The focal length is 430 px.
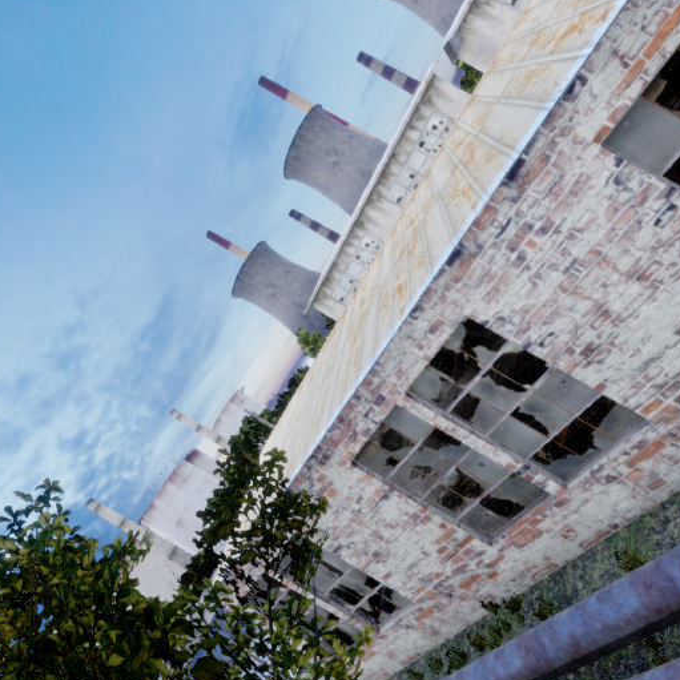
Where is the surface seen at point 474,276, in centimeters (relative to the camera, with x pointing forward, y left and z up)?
(614, -188, 90)

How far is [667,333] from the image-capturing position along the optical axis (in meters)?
5.94

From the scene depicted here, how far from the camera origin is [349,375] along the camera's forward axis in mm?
8122

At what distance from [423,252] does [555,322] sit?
2.29 m

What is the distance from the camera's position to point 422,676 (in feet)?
32.8

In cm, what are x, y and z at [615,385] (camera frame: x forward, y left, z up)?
(641, -394, -65)

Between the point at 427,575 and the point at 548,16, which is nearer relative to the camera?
the point at 548,16

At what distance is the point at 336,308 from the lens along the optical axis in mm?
31625

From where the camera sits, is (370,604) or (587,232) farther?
(370,604)

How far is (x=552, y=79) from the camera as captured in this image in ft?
17.4

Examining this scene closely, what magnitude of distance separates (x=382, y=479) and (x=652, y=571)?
421 centimetres

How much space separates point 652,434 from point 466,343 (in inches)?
405

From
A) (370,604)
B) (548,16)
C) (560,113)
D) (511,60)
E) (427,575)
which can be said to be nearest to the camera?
(560,113)

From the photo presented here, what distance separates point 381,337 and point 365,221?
22.5 meters

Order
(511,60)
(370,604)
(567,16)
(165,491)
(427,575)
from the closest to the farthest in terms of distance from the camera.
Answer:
1. (567,16)
2. (511,60)
3. (427,575)
4. (370,604)
5. (165,491)

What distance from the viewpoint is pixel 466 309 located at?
20.9ft

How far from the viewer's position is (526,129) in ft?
17.5

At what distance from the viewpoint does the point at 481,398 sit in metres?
15.2

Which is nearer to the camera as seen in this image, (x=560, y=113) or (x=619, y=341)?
(x=560, y=113)

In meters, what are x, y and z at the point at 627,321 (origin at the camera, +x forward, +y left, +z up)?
(5.98, -3.83, 0.25)

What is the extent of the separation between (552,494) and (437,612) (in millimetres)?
4270

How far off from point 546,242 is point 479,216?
0.92 metres

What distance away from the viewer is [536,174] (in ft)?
17.8
